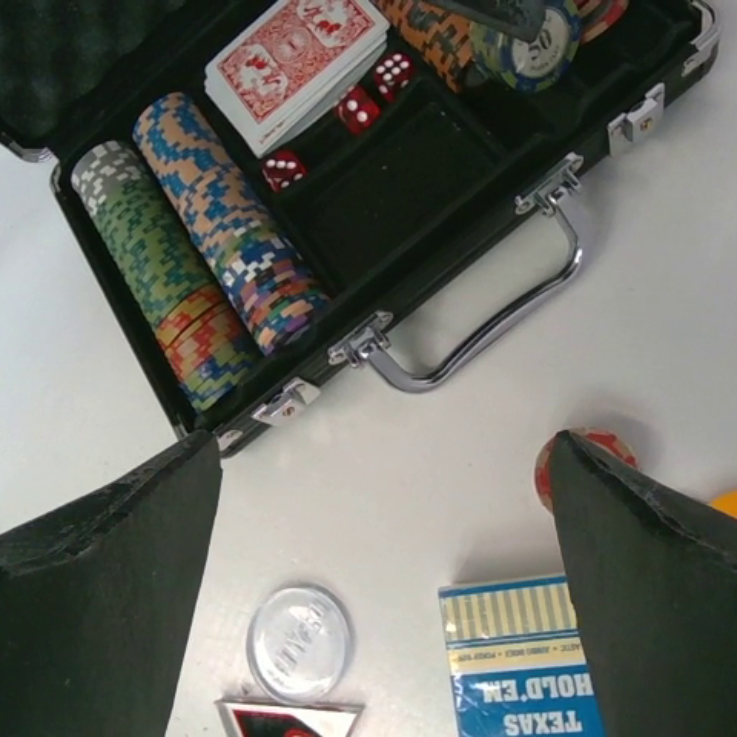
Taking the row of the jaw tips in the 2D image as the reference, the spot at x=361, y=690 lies below it.
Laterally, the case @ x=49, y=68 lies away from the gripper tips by 18 centimeters to the left.
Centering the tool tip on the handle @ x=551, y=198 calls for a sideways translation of 7 centimeters to the right.
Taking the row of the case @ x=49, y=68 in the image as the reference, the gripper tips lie below it.
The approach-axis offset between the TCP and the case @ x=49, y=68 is 27 centimeters.
